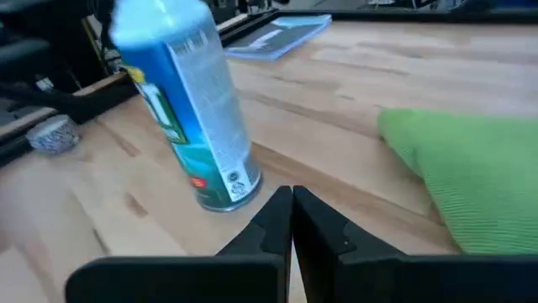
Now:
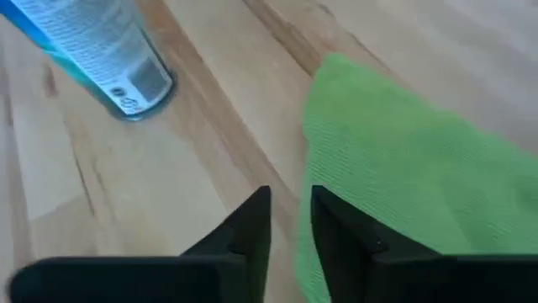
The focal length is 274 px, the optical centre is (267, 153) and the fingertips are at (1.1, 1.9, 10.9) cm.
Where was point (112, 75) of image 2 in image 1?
[233, 160]
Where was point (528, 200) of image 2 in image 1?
out of view
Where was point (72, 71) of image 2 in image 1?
[202, 162]
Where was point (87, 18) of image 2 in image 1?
[226, 112]
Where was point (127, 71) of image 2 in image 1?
[243, 157]
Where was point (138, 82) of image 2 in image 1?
[247, 168]
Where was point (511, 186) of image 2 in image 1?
out of view
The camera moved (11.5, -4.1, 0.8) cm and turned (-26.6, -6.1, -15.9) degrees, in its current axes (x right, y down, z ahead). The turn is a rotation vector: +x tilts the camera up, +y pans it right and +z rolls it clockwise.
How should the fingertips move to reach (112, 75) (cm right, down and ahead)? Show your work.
Match in image 1: (233, 160)
Lens distortion: small
Without the rotation = (233, 160) rotated by (26.6, 6.1, 15.9) degrees = (279, 20)
Parallax in x = 279 − 112 = 167 px
Pixels from centre = 279 − 267 = 12 px
Depth = (focal length × move right − pixels from centre × move ahead) ÷ parallax = (274 × 11.5 − 12 × 0.8) ÷ 167 = (3151 − 9.6) ÷ 167 = 3141.4 ÷ 167 = 18.8 cm
Right of the camera ≈ -10.8 cm
Down from the camera ≈ -5.4 cm
Offset = (right, down, depth) − fingertips = (-10.8, -5.4, 18.8) − (1.1, 1.9, 10.9) = (-11.9, -7.3, 7.9) cm
Would the fingertips close on that exact spot? no
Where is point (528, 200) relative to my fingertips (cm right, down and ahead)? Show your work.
Match in image 1: out of view, so can't triangulate
Depth ≈ 15.3 cm
Right of the camera = (x − centre x) × depth ÷ focal length = (528 − 267) × 15.3 ÷ 274 = 14.6 cm
Down from the camera = (y − centre y) × depth ÷ focal length = (200 − 153) × 15.3 ÷ 274 = 2.6 cm
Offset = (right, down, depth) − fingertips = (14.6, 2.6, 15.3) − (1.1, 1.9, 10.9) = (13.5, 0.7, 4.4) cm
Would the fingertips close on that exact spot? no
